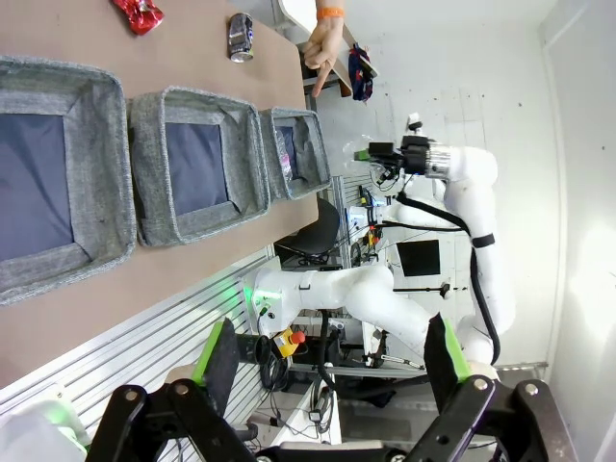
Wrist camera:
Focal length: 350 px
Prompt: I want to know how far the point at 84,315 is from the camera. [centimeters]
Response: It's roughly 36.9 centimeters from the lens.

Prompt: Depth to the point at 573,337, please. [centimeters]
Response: The camera is 268.4 centimeters from the point at 573,337.

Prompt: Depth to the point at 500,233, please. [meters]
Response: Its depth is about 3.233 meters.

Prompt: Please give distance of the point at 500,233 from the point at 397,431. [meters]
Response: I get 2.255 meters.

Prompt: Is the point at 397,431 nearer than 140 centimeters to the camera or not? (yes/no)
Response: no

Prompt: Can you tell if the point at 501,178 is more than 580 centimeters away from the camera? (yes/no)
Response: no

